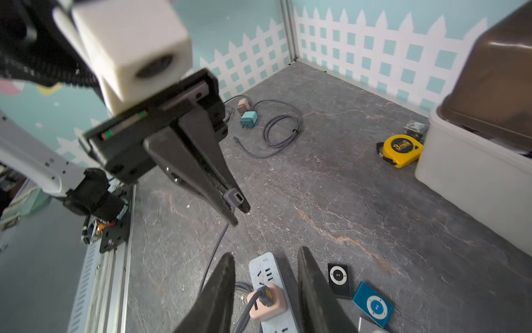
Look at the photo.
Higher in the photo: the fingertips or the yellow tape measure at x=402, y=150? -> the yellow tape measure at x=402, y=150
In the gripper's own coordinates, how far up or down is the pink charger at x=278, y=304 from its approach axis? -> down: 0.155 m
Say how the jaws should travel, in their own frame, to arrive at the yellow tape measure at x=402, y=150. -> right: 0.254 m, down: 0.048 m, forward: 0.253 m
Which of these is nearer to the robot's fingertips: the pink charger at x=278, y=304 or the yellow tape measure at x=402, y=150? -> pink charger
